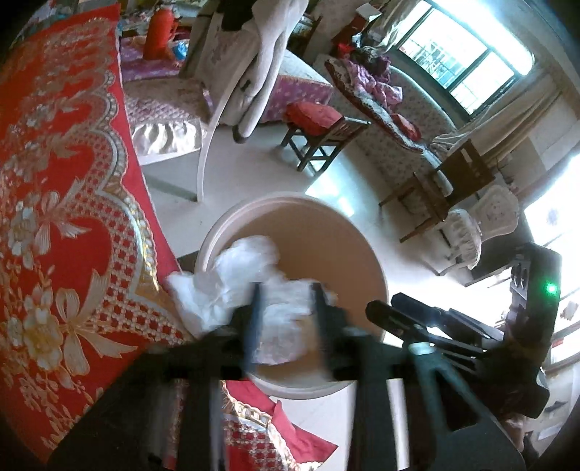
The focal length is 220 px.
Prompt: So how far is point x=371, y=136 from the bucket at pixel x=357, y=232?
Response: approximately 1935 millimetres

Prompt: So how far is point x=458, y=123 from point x=325, y=63?
Response: approximately 1789 millimetres

Prompt: So how far is point x=185, y=123 from point x=160, y=147?
Response: approximately 114 millimetres

Prompt: So how far is point x=217, y=76 from point x=412, y=165?
Response: approximately 1735 millimetres

Prompt: is the bucket at pixel x=357, y=232 more distant from the lens than point x=217, y=76
(yes/no)
Response: no

Prompt: Find the distance between point x=412, y=165 and the camera.
Response: approximately 1675 millimetres

Prompt: Estimate the distance from the camera to point x=160, y=147.
Response: approximately 577 millimetres

Prompt: What depth does the camera see point x=371, y=136 at?
Response: approximately 1864 millimetres

